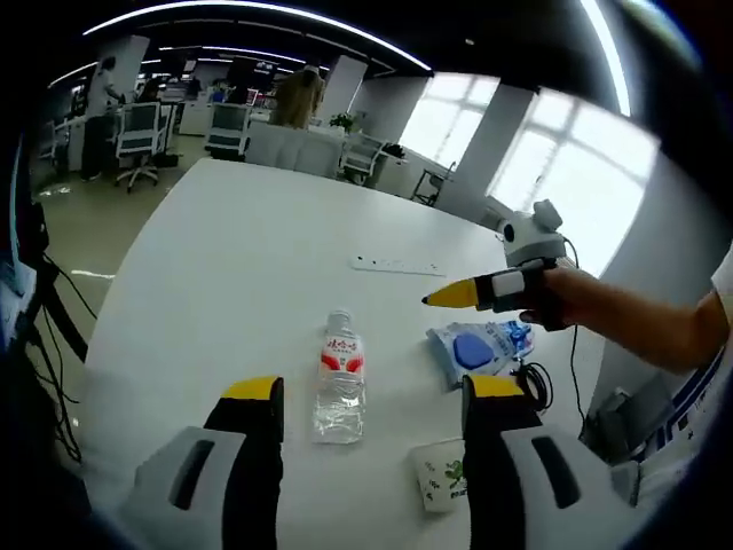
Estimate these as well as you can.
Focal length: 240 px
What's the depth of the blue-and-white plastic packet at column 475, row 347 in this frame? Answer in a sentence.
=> The camera sees the blue-and-white plastic packet at column 475, row 347 at a depth of 16.4 inches.
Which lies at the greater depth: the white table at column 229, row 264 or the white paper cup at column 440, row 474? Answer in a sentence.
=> Given the white table at column 229, row 264 and the white paper cup at column 440, row 474, the farther one from the lens is the white table.
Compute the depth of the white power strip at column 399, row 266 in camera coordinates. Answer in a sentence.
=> By my estimate, the white power strip at column 399, row 266 is 22.6 inches from the camera.
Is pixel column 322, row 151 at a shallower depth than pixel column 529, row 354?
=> no
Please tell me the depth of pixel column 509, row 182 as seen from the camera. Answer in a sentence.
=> The distance between the camera and pixel column 509, row 182 comes out to 97.2 inches.
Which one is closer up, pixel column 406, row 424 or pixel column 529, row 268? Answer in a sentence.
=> Of pixel column 406, row 424 and pixel column 529, row 268, the lower depth value goes to pixel column 529, row 268.
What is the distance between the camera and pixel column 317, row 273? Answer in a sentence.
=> Looking through the camera, pixel column 317, row 273 is about 17.0 inches away.
